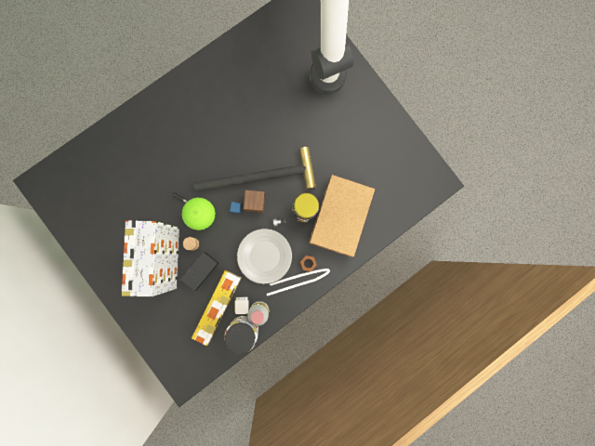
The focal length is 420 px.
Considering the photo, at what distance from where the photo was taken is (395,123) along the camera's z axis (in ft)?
3.858

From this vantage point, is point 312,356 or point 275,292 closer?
point 275,292

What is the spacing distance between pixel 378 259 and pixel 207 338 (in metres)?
1.026

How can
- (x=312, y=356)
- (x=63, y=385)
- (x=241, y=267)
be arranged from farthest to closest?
1. (x=312, y=356)
2. (x=241, y=267)
3. (x=63, y=385)

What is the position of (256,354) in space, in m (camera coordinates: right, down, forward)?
(-0.181, 0.574, 1.844)

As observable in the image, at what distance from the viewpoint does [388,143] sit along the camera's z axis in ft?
3.841

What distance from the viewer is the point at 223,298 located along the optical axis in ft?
3.551

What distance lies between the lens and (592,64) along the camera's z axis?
201.6cm

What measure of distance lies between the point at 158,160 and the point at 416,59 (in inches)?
54.61

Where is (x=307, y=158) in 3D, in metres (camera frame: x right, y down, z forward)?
(0.026, -0.173, 1.131)

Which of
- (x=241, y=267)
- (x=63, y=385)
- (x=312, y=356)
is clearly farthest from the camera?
(x=312, y=356)

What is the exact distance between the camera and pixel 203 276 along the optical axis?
3.567 feet

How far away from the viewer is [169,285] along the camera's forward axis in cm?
104.4

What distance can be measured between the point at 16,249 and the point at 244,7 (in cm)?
145.1

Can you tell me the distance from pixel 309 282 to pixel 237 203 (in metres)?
0.281

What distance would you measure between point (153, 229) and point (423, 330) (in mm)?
824

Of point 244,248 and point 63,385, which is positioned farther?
point 244,248

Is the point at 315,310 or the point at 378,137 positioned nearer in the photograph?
the point at 378,137

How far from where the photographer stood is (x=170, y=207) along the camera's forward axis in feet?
3.710

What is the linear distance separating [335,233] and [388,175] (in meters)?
0.233

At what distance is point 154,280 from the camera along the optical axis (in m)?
0.917

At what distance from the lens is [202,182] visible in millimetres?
1116

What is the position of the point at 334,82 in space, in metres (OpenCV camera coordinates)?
(0.099, -0.380, 1.141)
